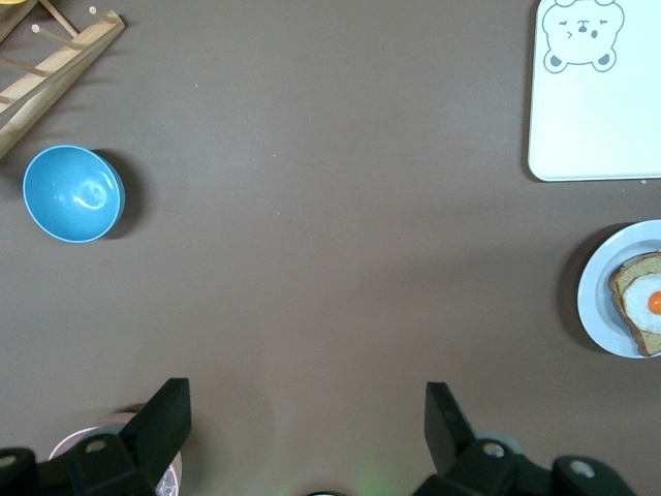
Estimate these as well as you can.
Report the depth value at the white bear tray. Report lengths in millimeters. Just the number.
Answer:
585
